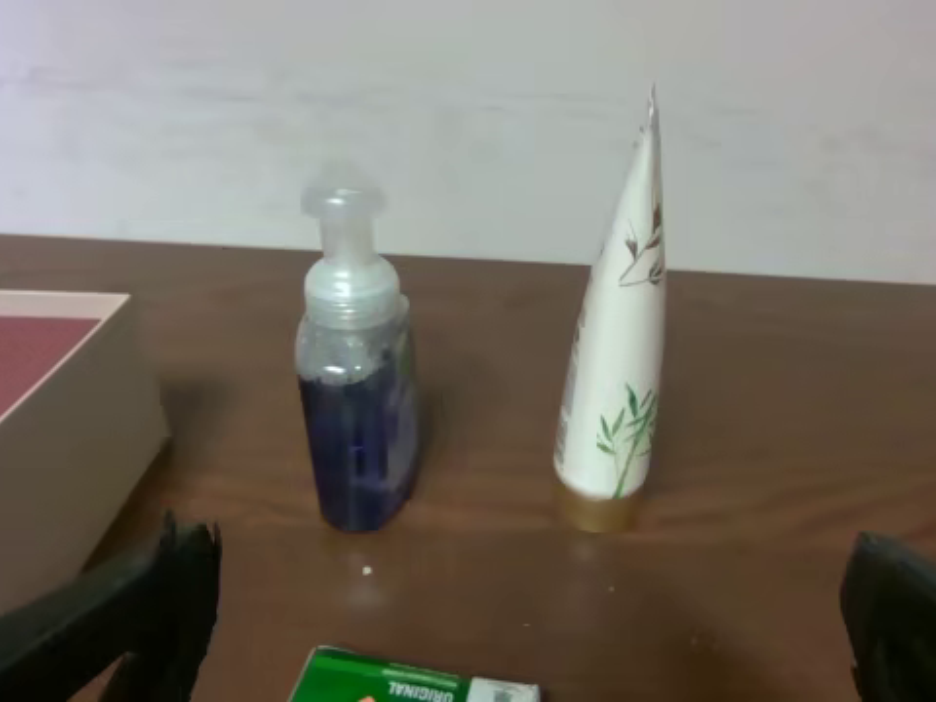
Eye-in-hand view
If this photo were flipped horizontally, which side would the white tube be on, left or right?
left
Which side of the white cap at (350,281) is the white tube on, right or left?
right
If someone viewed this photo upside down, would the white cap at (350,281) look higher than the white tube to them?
no
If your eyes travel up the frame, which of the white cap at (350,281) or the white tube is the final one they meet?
the white cap
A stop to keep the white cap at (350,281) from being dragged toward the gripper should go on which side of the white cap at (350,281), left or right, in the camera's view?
right
